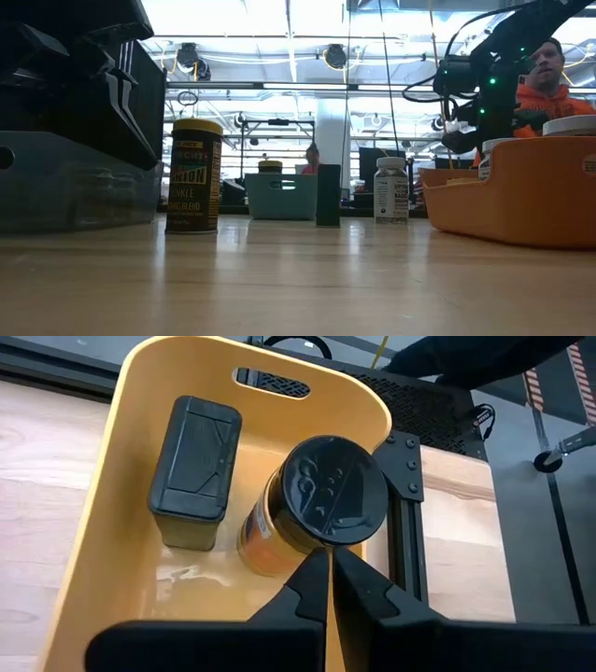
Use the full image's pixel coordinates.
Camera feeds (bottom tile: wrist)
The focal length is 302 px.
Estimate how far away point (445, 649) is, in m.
0.036
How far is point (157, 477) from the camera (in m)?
0.121
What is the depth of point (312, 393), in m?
0.184
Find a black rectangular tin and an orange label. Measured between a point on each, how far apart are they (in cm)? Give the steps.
Black rectangular tin: pixel (193, 467), depth: about 12.6 cm
Orange label: pixel (265, 538), depth: about 13.6 cm
Difference across the image: about 4.3 cm
Depth difference = 13.6 - 12.6 = 1.0 cm
Total distance = sqrt(difference across the image^2 + depth difference^2) = sqrt(4.3^2 + 1.0^2) = 4.4 cm
